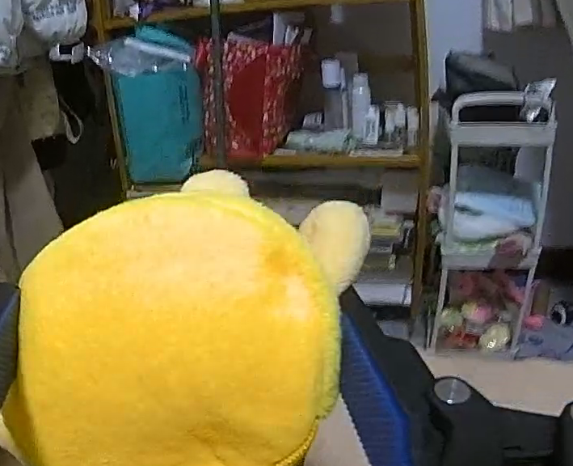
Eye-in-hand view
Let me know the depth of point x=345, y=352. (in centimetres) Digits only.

10.3

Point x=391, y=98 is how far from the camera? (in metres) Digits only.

1.146

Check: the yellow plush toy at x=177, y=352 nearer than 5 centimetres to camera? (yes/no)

No.

